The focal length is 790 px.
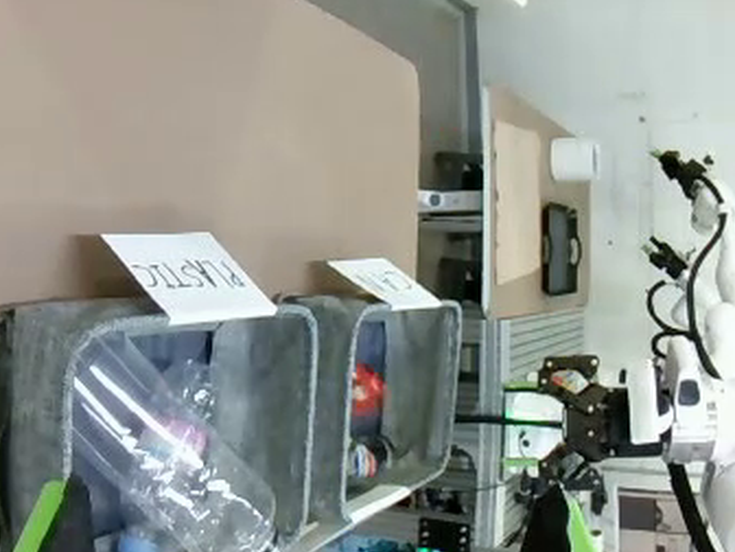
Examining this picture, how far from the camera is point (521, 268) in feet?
6.934

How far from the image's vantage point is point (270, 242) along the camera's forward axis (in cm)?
80.9

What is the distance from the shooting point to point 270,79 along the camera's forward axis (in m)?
0.804

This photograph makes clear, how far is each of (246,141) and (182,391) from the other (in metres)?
0.256

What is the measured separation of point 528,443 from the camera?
6.570ft

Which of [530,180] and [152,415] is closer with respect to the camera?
[152,415]

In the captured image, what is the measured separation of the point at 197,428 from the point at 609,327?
120.83 inches

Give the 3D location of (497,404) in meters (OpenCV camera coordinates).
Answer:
(0.341, 0.326, 2.021)

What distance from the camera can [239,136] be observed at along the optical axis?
761 millimetres

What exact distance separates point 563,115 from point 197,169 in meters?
3.070

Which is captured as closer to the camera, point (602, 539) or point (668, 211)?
point (602, 539)

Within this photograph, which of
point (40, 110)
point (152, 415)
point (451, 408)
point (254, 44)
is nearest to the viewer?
point (40, 110)

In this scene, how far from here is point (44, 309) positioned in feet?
1.688

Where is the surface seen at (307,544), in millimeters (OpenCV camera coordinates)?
(-57, 272, 774)

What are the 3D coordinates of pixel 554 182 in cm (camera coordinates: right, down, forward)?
(57.9, -28.6, 239.6)

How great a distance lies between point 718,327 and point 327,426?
43.7 centimetres

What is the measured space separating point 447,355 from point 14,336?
61.7cm

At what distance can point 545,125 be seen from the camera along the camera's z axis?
2.326m

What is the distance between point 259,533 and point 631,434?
1.253 feet

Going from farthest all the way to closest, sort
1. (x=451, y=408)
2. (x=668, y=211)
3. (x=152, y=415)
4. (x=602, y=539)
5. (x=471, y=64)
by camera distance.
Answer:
(x=471, y=64)
(x=668, y=211)
(x=602, y=539)
(x=451, y=408)
(x=152, y=415)

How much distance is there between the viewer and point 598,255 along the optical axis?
136.57 inches

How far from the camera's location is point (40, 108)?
0.544 m

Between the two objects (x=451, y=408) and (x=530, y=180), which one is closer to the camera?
(x=451, y=408)
